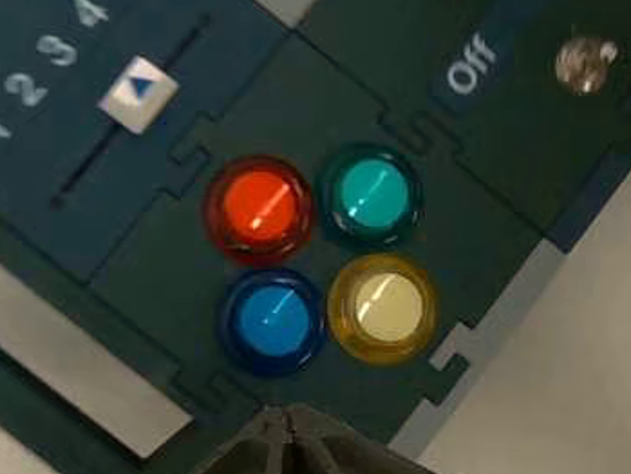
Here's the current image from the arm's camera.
Guess how far pixel (20, 205) is from the lens. Measure in millimetres. No need to be exact. Number only.
222

How far is pixel (20, 205) located from pixel (331, 265) (millimetres)? No need to be exact. Number only.
93

Depth-wise, pixel (22, 24) or pixel (606, 407): which comes first?
pixel (22, 24)

